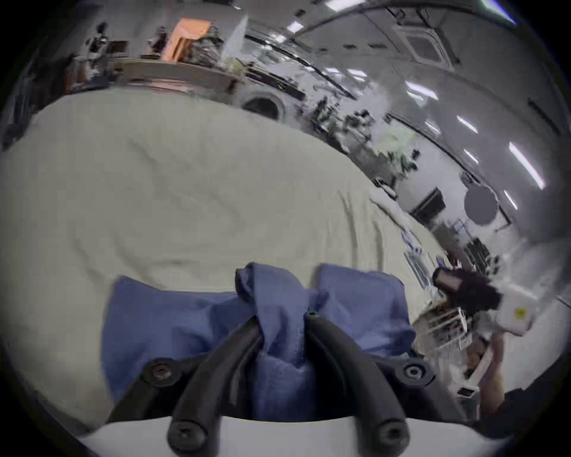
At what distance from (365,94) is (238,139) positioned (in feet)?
23.660

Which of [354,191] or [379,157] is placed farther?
[379,157]

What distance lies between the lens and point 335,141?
3.906 metres

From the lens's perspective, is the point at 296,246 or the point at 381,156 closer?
the point at 296,246

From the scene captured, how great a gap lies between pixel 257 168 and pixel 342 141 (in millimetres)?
4526

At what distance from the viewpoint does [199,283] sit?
0.163m

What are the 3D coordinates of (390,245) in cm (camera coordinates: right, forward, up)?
(35.2, 50.0, -5.4)

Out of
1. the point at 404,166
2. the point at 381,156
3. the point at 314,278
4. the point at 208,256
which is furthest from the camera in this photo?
the point at 381,156

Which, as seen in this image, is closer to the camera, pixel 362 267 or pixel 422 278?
pixel 362 267

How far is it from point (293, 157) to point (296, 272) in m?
0.432

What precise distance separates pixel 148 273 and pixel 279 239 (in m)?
0.194

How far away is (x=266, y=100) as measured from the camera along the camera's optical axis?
1197mm

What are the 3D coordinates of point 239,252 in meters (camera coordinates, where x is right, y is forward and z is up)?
(-0.061, 0.218, -0.031)

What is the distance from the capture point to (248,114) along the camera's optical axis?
27.89 inches

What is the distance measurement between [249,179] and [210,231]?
0.541 ft

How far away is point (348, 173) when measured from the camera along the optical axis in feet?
2.671

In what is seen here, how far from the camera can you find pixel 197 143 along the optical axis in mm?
323

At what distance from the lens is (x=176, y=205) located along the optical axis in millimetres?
206

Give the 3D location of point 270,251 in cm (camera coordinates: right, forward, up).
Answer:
(-2.3, 24.7, -3.3)

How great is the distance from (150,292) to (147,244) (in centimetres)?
7.2

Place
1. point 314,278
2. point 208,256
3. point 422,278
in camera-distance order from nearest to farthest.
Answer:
point 208,256 < point 314,278 < point 422,278

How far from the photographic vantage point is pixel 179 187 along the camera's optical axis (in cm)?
22.5

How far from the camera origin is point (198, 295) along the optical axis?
15.2cm
